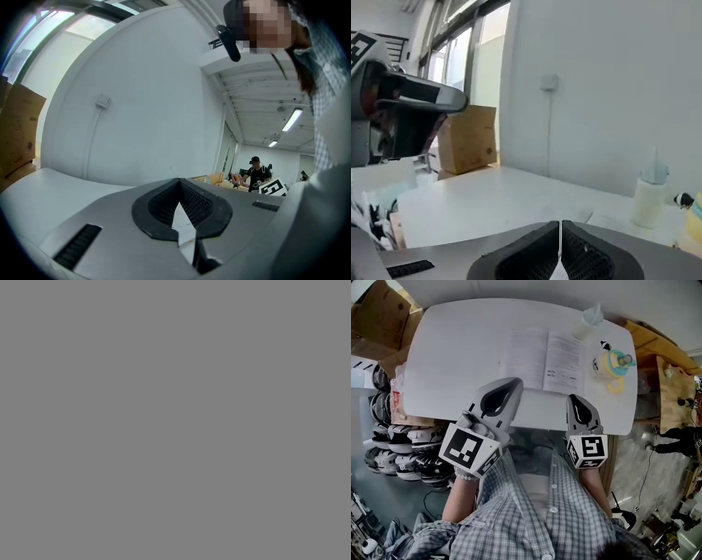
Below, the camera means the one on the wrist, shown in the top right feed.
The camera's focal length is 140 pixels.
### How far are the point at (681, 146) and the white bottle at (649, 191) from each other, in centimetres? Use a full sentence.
The 3D distance between the point at (681, 146) and the white bottle at (649, 191) comes to 39.1 cm.

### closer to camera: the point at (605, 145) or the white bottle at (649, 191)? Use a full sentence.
Weighing the point at (605, 145) against the white bottle at (649, 191) for camera distance, the nearer is the white bottle at (649, 191).

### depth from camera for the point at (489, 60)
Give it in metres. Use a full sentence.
From the lens, the point at (489, 60) is about 1.618 m away.

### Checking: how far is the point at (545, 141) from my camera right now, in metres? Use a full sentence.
The range from the camera to the point at (545, 141) is 0.798 m.

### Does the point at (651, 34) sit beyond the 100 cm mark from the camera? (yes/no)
no

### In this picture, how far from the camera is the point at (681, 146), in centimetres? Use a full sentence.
The distance from the camera to the point at (681, 146) is 38.2 cm.

